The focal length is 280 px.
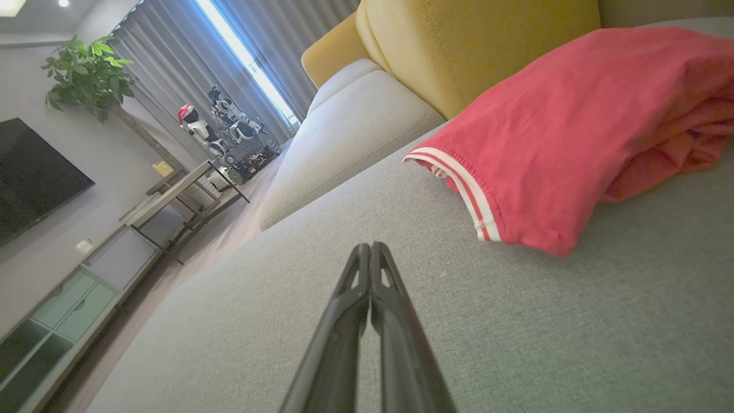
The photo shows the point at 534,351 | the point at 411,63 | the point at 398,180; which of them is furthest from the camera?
the point at 411,63

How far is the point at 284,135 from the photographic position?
3822mm

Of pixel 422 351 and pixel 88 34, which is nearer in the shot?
pixel 422 351

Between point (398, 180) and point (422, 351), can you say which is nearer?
point (422, 351)

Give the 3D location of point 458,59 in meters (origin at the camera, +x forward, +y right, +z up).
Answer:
(0.525, 0.171, 0.317)

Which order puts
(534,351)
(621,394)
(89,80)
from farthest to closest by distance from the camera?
(89,80), (534,351), (621,394)

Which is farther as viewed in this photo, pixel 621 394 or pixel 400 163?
pixel 400 163

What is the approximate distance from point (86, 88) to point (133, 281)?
1.943 metres

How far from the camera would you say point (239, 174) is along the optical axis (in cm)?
333.6

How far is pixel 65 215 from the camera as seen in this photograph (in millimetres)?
2114

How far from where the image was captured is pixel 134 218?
6.712 ft

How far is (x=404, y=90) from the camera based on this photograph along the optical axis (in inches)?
34.87

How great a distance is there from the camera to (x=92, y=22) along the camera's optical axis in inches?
111.02

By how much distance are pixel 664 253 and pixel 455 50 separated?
0.498m

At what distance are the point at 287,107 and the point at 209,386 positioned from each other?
3.876 m

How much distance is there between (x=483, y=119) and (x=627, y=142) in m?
0.107

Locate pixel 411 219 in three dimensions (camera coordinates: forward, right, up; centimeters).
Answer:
(29.0, 4.5, 0.9)

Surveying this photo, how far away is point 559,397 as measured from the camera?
14.3 cm

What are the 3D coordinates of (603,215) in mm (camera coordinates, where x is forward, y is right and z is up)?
(186, 159, 9)

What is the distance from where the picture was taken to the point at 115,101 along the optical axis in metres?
2.801

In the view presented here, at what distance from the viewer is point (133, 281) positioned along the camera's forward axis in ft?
7.034

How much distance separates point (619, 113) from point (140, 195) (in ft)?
11.733

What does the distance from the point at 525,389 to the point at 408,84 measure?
3.472 feet
